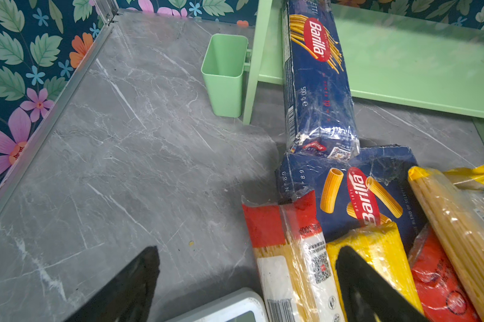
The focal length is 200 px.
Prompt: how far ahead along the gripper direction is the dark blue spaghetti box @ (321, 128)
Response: 11.5 centimeters.

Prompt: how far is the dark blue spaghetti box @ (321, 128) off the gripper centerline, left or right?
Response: 7.0 centimeters right.

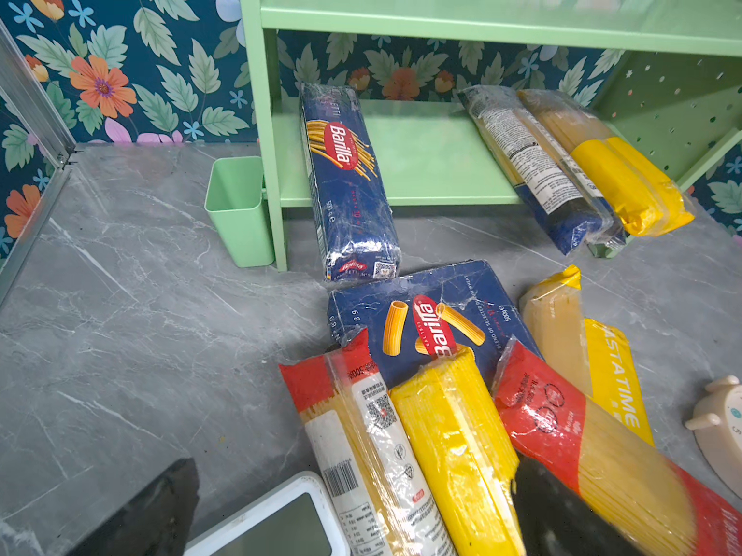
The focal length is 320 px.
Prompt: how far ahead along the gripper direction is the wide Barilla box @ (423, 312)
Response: 24.4 centimeters.

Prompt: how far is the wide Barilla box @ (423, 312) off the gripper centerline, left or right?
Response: 7.5 centimeters right.

